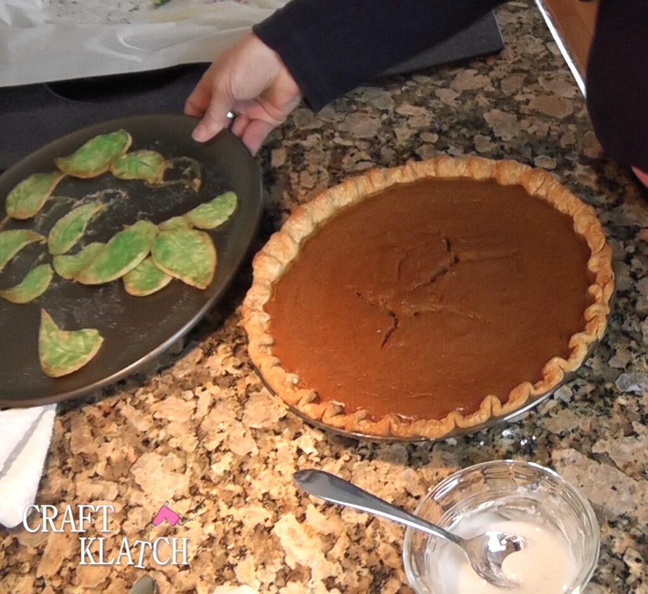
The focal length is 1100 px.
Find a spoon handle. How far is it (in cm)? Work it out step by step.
Pixel: (363, 501)
Endpoints: (293, 474), (462, 541)
Size in pixels = √((462 − 293)² + (541 − 474)²) = 182 px
Physical size ≈ 10.5 cm
Depth = focal length × physical size ÷ size in pixels = 1100 × 10.5 ÷ 182 = 63.5 cm
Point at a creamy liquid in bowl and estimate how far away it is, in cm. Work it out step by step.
Pixel: (517, 567)
Endpoints: (427, 559), (571, 555)
Size in pixels = √((571 − 427)² + (559 − 555)²) = 144 px
Physical size ≈ 8.1 cm
Depth = focal length × physical size ÷ size in pixels = 1100 × 8.1 ÷ 144 = 61.9 cm
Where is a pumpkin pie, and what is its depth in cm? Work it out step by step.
Pixel: (429, 297)
Endpoints: (250, 338), (609, 252)
Size in pixels = √((609 − 250)² + (338 − 252)²) = 369 px
Physical size ≈ 24.7 cm
Depth = focal length × physical size ÷ size in pixels = 1100 × 24.7 ÷ 369 = 73.6 cm
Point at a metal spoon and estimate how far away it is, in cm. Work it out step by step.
Pixel: (369, 503)
Endpoints: (295, 474), (514, 584)
Size in pixels = √((514 − 295)² + (584 − 474)²) = 245 px
Physical size ≈ 14.0 cm
Depth = focal length × physical size ÷ size in pixels = 1100 × 14.0 ÷ 245 = 62.9 cm
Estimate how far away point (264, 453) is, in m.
0.725
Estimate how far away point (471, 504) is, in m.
0.654
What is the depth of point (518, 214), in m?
0.765
